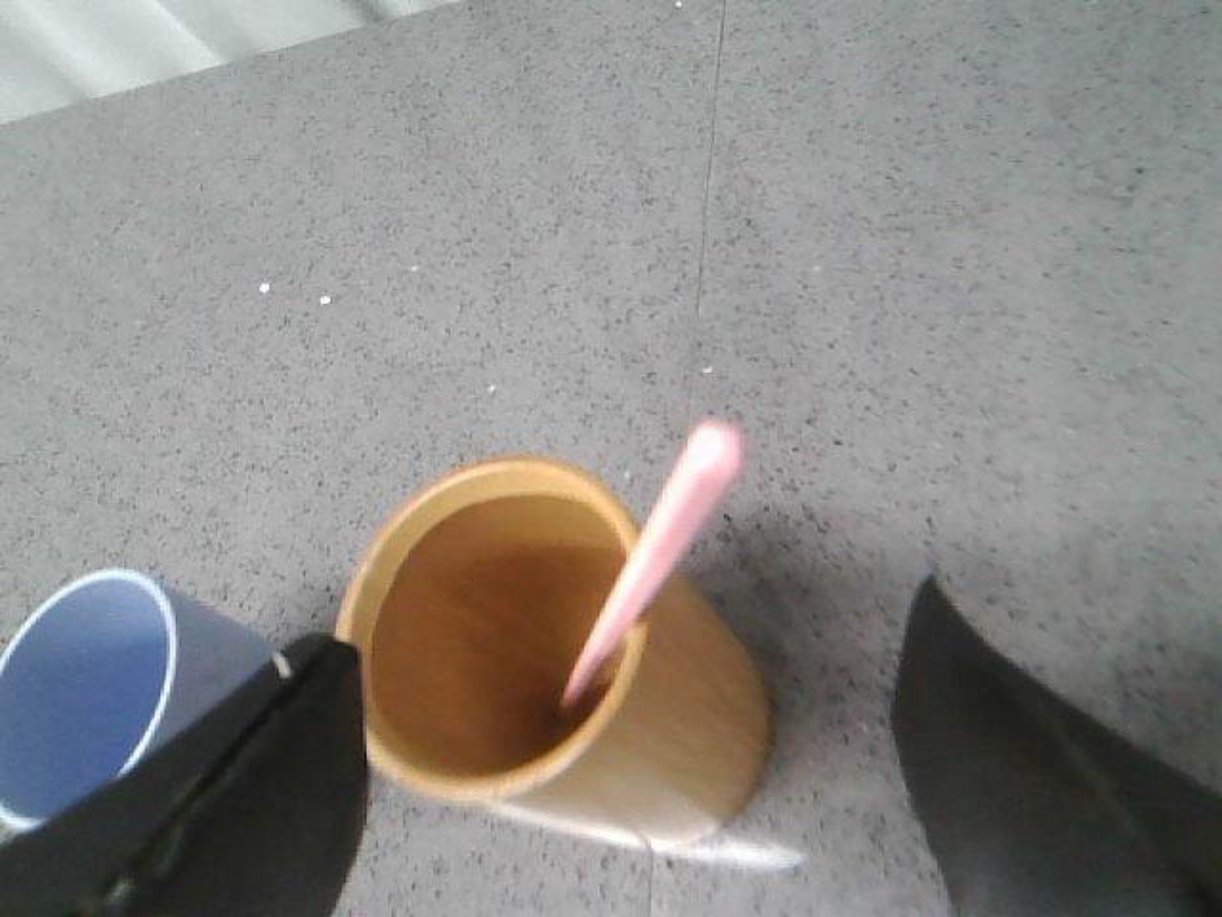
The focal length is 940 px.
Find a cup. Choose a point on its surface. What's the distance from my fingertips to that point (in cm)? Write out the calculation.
Where the fingertips would meet: pixel (629, 694), depth ≈ 11.7 cm
Cup: pixel (478, 591), depth ≈ 27.0 cm
Ahead = object depth - fingertip depth = 27.0 - 11.7 = 15.3 cm
Right of the fingertips ≈ -3.9 cm
Down from the fingertips ≈ 1.3 cm
Total distance = √(ahead² + right² + down²) = √(15.3² + (-3.9)² + 1.3²) = 15.8 cm
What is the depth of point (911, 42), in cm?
43.0
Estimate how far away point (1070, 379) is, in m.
0.332
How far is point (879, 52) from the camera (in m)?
0.435
